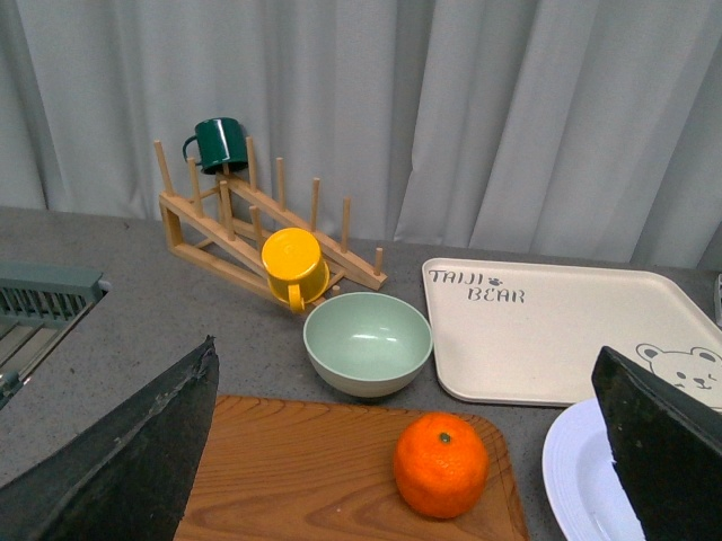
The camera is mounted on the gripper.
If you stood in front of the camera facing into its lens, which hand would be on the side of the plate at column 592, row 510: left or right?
left
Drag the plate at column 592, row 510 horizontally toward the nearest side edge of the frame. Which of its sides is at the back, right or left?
left
